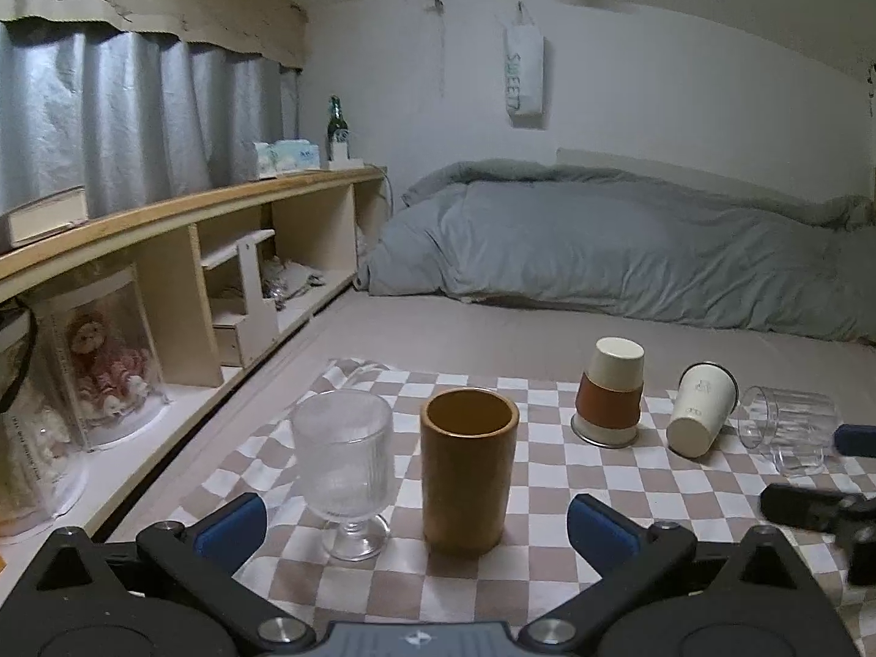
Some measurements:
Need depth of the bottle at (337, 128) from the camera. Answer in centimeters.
Roughly 129.9 cm from the viewpoint.

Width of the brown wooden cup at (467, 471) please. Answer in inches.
2.6 in wide.

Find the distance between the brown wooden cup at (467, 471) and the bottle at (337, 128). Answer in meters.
Roughly 1.381 m.

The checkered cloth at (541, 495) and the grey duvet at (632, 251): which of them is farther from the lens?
It would be the grey duvet.

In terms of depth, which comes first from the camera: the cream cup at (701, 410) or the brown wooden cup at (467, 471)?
Looks like the brown wooden cup.

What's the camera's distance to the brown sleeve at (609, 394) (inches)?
Its depth is about 18.1 in.

